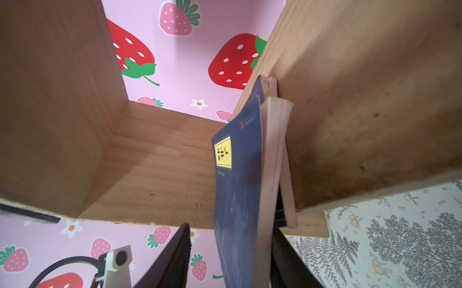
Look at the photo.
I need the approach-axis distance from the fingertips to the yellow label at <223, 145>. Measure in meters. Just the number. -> 0.082
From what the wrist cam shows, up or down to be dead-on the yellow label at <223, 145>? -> up
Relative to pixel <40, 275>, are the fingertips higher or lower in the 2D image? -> higher
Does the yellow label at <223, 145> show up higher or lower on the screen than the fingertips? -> higher
